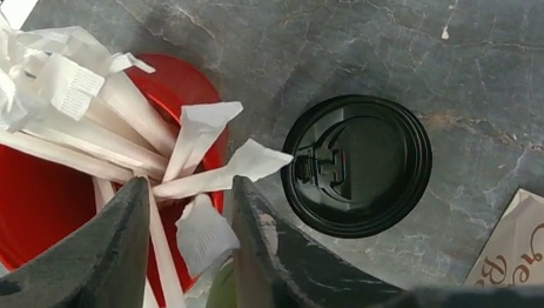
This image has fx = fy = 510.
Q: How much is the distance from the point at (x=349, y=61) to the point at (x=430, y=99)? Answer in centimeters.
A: About 6.0 cm.
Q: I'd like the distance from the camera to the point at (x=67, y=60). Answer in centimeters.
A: Approximately 13.3 cm.
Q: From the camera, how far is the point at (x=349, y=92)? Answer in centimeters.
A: It's about 35.2 cm away.
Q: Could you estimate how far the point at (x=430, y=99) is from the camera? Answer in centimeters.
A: It's 35.7 cm away.
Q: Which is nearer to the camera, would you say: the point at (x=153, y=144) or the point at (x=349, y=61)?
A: The point at (x=153, y=144) is closer to the camera.
